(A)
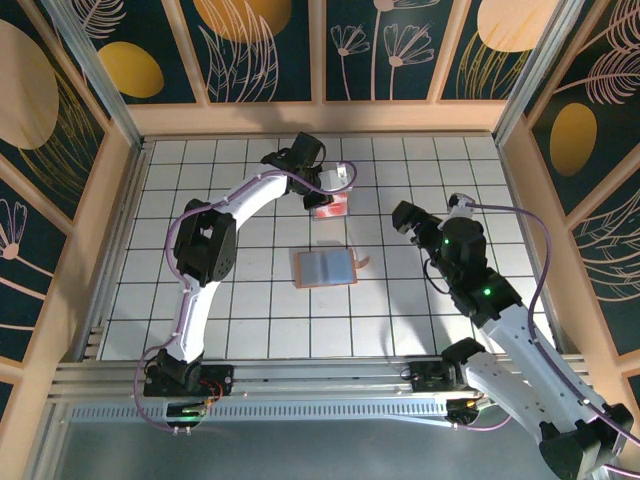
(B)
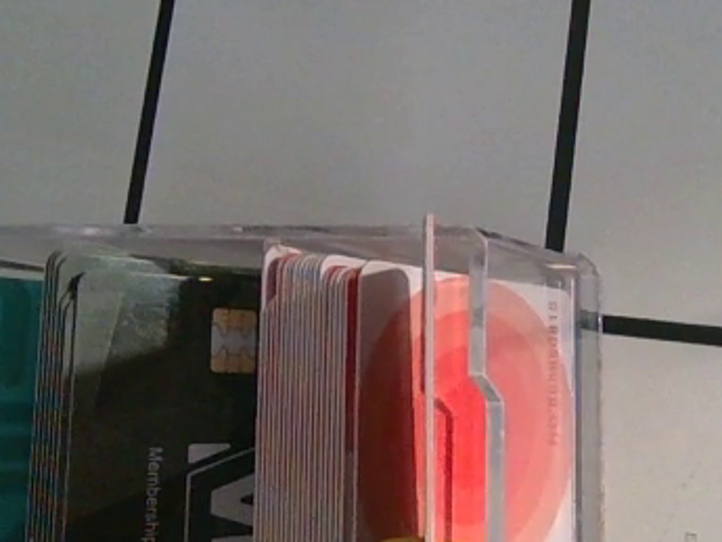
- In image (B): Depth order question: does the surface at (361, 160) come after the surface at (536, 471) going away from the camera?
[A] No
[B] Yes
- B
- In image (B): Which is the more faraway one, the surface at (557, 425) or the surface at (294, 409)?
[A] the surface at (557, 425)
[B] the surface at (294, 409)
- A
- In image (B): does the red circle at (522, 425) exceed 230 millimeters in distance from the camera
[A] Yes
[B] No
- B
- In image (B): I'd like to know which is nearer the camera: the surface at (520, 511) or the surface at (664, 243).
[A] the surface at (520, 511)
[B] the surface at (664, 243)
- A
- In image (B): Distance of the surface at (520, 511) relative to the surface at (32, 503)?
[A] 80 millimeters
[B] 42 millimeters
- A
